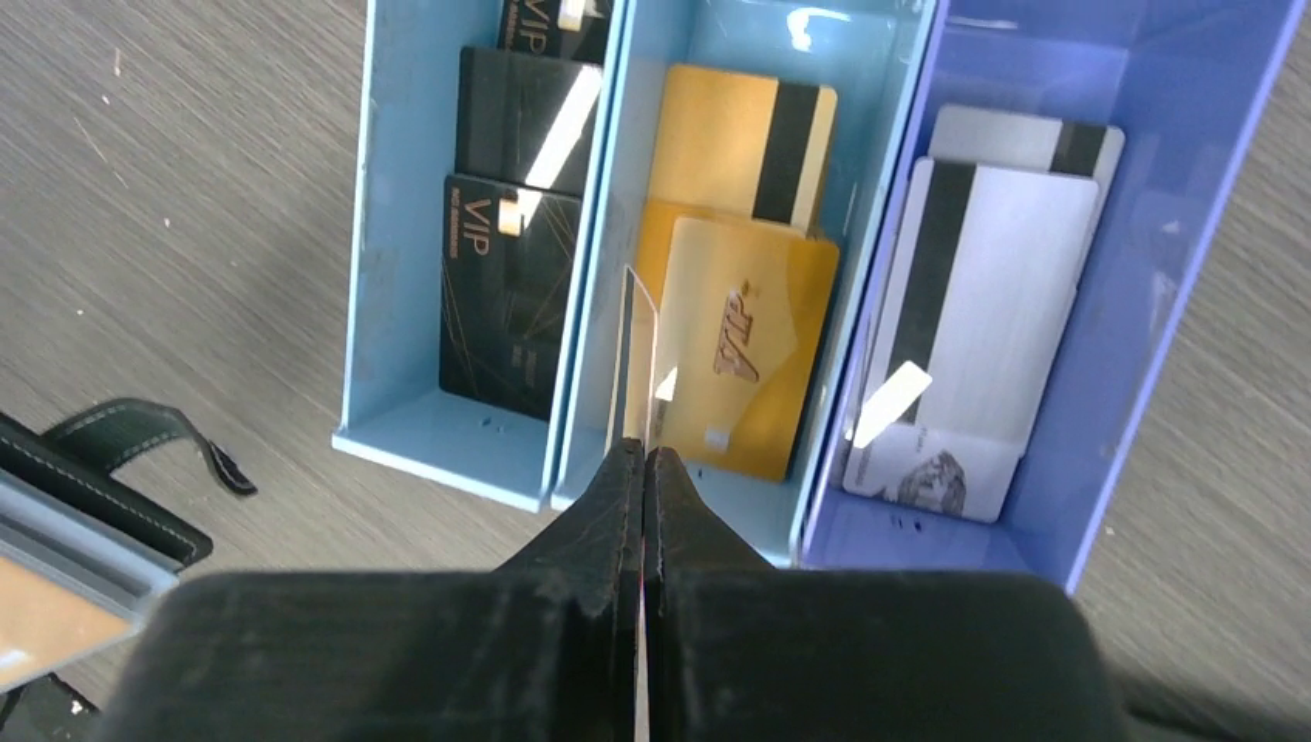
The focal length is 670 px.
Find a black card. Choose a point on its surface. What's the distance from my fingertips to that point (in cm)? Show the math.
Where the fingertips would meet: pixel (645, 449), depth ≈ 14.9 cm
Black card: pixel (512, 224), depth ≈ 23.3 cm
Forward = object depth - fingertip depth = 23.3 - 14.9 = 8.4 cm
Right of the fingertips ≈ -4.8 cm
Down from the fingertips ≈ -6.8 cm
Straight-line distance = √(forward² + right² + down²) = √(8.4² + (-4.8)² + (-6.8)²) = 11.8 cm
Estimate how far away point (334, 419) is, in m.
0.303
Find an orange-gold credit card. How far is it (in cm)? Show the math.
Location: (744, 282)
Edge pixels: (690, 458), (746, 220)
Size in pixels = √((746 - 690)² + (458 - 220)²) = 244 px
Physical size ≈ 8.5 cm
Distance = focal length × physical size / size in pixels = 670 × 8.5 / 244 = 23.3 cm
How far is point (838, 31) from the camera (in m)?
0.221
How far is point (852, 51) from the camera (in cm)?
22.1
